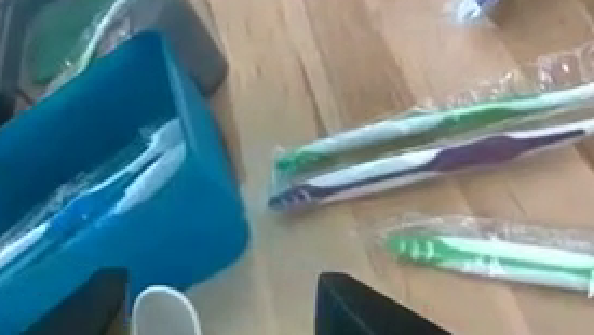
how much farther is the spot at pixel <541, 1> compared to the spot at pixel <515, 132>
(in inches)
=> 2.0 in.
Find out if the spot at pixel <450, 89> is farther than 32 in from the camera
=> No.
Which of these two is further from the camera: the spot at pixel <245, 279>, the spot at pixel <435, 7>?
=> The spot at pixel <435, 7>.
Say the depth of the spot at pixel <29, 199>. (in inches)
=> 16.8 in.
If you stretched a string from the spot at pixel <435, 7> straight to the spot at pixel <515, 132>, how long would it be, in inches?
=> 4.3 in.
